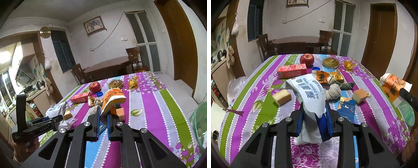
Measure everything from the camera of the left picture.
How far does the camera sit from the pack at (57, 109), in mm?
220 mm.
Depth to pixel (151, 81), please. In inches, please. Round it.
17 in.
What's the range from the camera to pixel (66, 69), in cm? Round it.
201 cm.
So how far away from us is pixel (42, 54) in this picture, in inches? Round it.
47 in.
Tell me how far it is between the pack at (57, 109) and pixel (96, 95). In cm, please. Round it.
30 cm.
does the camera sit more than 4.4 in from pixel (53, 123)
Yep.
